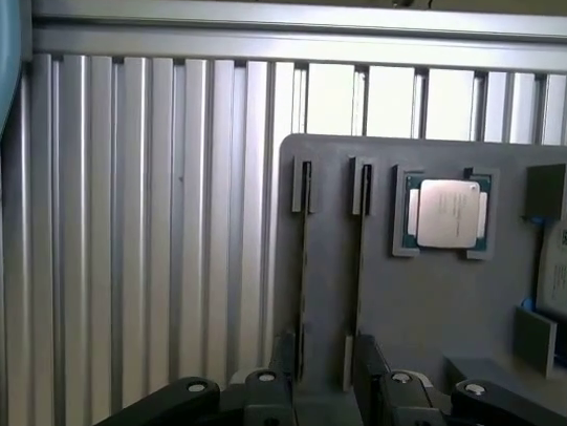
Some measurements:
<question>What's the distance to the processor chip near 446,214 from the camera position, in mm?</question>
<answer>254</answer>
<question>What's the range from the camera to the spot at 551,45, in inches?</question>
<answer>10.8</answer>
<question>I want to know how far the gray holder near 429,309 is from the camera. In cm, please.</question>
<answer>27.0</answer>
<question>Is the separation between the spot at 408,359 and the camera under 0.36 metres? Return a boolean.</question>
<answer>True</answer>
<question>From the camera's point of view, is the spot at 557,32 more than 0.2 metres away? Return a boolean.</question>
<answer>True</answer>
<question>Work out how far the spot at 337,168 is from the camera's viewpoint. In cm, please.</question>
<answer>26.8</answer>
